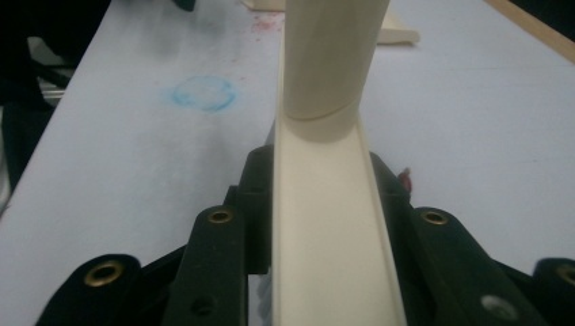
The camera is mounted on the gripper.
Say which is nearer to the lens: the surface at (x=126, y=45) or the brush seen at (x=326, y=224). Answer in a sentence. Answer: From the camera's viewpoint, the closer of the surface at (x=126, y=45) and the brush seen at (x=326, y=224) is the brush seen at (x=326, y=224).
